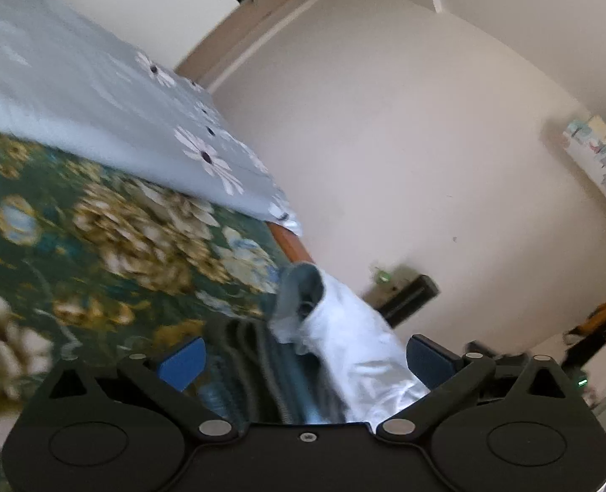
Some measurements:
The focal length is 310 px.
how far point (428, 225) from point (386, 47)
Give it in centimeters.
153.7 cm

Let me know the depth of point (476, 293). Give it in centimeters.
159.7 cm

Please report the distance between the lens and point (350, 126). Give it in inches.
84.6 in

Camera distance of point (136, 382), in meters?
0.071 m

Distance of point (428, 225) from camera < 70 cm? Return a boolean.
false

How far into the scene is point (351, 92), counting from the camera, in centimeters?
219.8 cm

